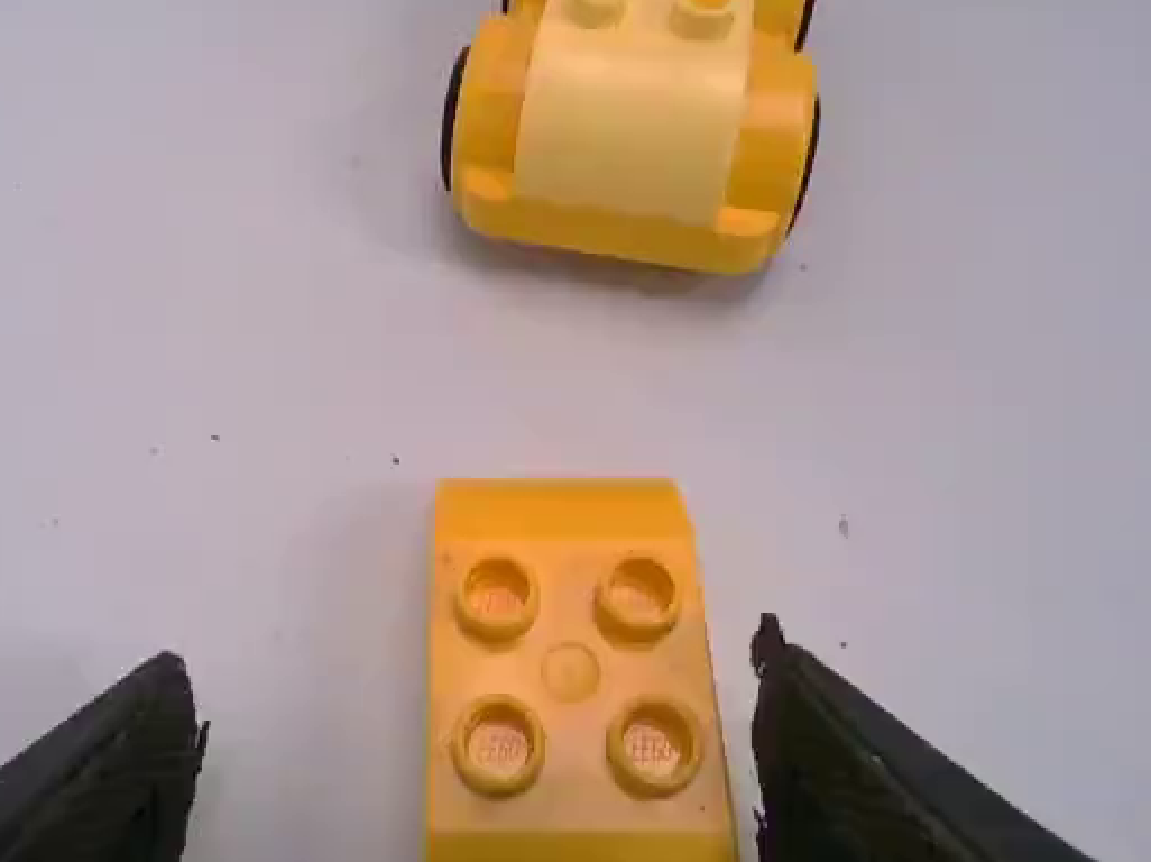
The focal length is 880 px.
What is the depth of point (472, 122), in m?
0.139
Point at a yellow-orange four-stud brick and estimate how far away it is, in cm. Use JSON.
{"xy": [571, 670], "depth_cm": 9.2}
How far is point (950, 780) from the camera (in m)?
0.065
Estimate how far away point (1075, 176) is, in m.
0.169
